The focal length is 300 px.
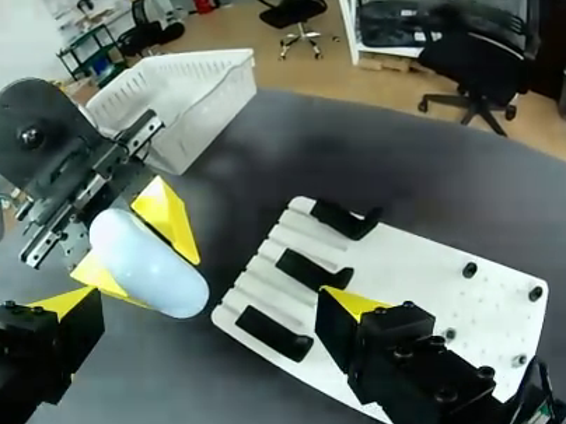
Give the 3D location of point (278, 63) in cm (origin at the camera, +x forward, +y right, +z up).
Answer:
(209.7, 0.2, 113.9)

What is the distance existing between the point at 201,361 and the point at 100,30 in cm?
429.9

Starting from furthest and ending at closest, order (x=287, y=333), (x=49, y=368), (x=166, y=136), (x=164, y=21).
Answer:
(x=164, y=21)
(x=166, y=136)
(x=287, y=333)
(x=49, y=368)

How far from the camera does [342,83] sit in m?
1.74

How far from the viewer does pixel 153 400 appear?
0.22 metres

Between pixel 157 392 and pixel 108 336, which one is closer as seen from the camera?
pixel 157 392

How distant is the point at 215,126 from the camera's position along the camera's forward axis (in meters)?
0.43

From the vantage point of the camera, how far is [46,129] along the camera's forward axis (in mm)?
132

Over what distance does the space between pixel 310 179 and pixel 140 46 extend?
3173 mm

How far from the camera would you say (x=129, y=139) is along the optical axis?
169 mm

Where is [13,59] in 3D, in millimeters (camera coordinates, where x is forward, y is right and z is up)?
(2232, -3370, 1973)

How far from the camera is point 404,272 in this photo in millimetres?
246

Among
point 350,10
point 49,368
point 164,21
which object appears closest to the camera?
point 49,368

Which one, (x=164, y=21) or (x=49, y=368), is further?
(x=164, y=21)

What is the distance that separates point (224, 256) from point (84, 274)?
198 mm

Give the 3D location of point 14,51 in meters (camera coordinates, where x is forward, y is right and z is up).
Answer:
(2.196, -3.344, 2.085)

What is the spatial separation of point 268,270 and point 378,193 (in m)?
0.14

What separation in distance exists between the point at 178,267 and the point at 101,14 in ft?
15.70

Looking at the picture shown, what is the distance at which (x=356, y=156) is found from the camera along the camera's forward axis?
349 mm

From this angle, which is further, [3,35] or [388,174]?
[3,35]

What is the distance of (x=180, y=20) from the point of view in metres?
3.76

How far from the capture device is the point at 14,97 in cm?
10.7

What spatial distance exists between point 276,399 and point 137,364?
0.14 meters
